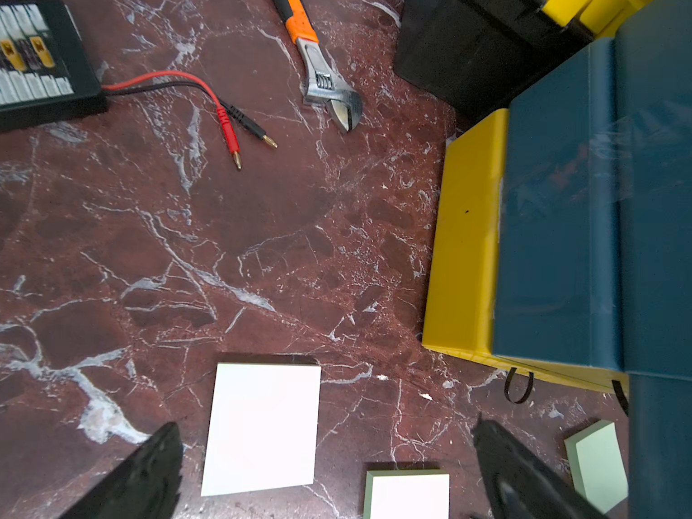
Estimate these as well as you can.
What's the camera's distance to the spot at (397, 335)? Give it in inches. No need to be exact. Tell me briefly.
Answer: From the lens, the spot at (397, 335) is about 11 in away.
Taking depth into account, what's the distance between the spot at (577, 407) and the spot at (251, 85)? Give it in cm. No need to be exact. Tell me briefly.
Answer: The real-world distance between the spot at (577, 407) and the spot at (251, 85) is approximately 48 cm.
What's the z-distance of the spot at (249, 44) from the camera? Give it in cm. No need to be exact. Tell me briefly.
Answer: The spot at (249, 44) is at a depth of 26 cm.
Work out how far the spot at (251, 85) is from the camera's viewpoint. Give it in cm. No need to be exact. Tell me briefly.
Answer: From the viewpoint of this photo, the spot at (251, 85) is 26 cm away.
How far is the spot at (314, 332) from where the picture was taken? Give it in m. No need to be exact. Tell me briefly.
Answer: Measured from the camera, the spot at (314, 332) is 0.25 m away.
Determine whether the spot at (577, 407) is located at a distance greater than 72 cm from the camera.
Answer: No.
